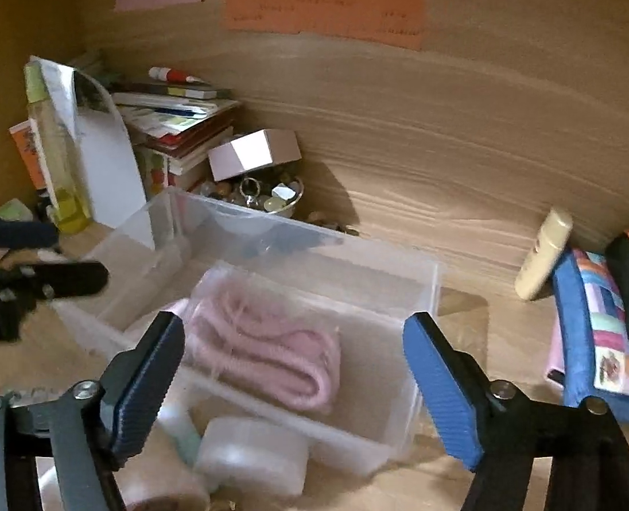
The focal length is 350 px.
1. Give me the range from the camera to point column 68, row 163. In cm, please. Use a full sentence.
The distance between the lens and point column 68, row 163 is 33.7 cm.
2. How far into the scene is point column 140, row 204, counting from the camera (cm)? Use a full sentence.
As far as I can tell, point column 140, row 204 is 33.2 cm from the camera.
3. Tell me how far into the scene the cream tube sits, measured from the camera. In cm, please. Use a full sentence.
The distance from the camera to the cream tube comes out to 29.6 cm.
